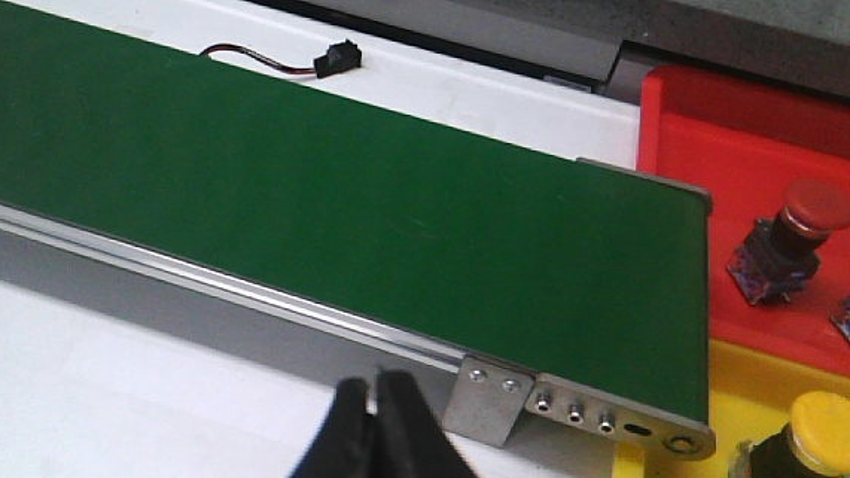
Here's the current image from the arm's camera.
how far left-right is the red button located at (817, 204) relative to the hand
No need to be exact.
10 inches right.

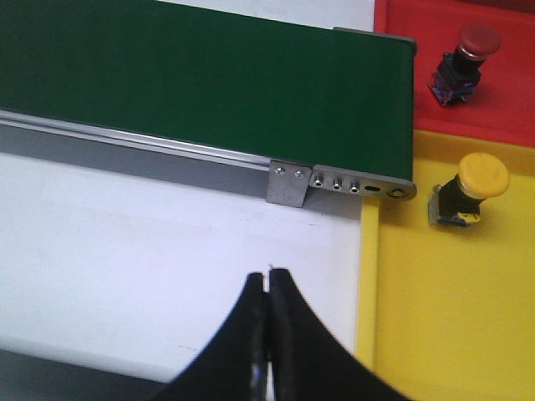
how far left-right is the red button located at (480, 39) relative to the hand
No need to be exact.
7 inches right.

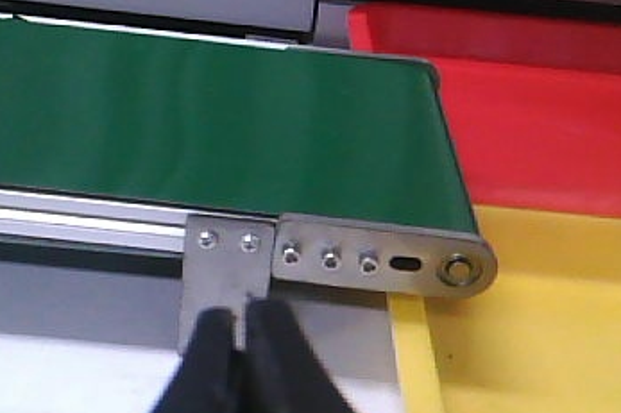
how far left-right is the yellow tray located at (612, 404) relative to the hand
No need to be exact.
6 inches right.

